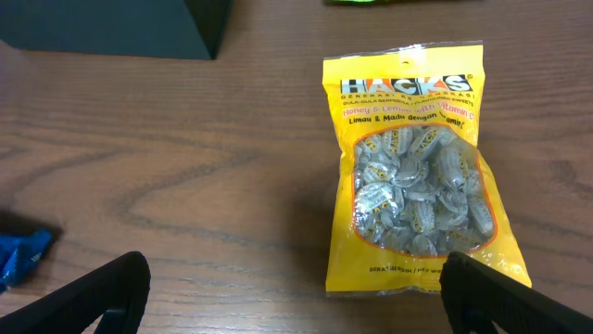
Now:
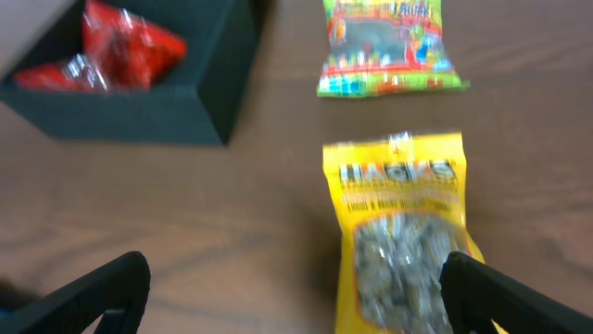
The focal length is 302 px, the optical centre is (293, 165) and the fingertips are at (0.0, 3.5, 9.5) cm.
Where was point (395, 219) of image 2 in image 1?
[401, 134]
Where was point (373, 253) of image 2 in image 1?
[374, 170]
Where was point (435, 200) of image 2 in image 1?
[447, 115]
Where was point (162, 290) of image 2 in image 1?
[146, 208]
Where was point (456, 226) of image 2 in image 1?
[468, 143]
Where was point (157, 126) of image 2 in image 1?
[132, 30]
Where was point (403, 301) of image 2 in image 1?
[404, 220]
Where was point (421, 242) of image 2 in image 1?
[428, 158]
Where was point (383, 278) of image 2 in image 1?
[383, 196]
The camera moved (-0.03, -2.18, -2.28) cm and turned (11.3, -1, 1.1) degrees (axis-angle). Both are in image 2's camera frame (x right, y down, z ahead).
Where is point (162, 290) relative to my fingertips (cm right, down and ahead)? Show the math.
Same point in image 1: (146, 208)
Lens distortion: small, but there's too little parallax to triangulate reliably
Depth ≈ 23.4 cm
Right of the camera ≈ -10.3 cm
Down from the camera ≈ 9.8 cm
Offset = (right, down, depth) - fingertips = (-10.3, 9.8, 23.4) - (0.0, 3.5, 9.5) = (-10.3, 6.3, 13.9) cm
Would the fingertips close on that exact spot? no
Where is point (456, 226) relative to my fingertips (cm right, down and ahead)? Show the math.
Same point in image 1: (468, 143)
Lens distortion: small
With the camera's turn undone = (468, 143) rotated by (-11.3, 1, -1.1) degrees = (476, 199)
Shift in y = 199 - 226 = -27 px
Pixels from centre = 199 - 165 = 34 px
Depth = (focal length · move down - pixels from centre · move ahead) / shift = (302 · (-2.18) - 34 · (-2.28)) / (-27) = (-658.36 - (-77.52)) / (-27) = -580.84 / (-27) = 21.5 cm
Right of the camera = (x - centre x) · depth / focal length = (456 - 293) · 21.5 / 302 = 11.6 cm
Down from the camera = (y - centre y) · depth / focal length = (226 - 165) · 21.5 / 302 = 4.3 cm
Offset = (right, down, depth) - fingertips = (11.6, 4.3, 21.5) - (0.0, 3.5, 9.5) = (11.6, 0.8, 12.0) cm
Would the fingertips close on that exact spot? no
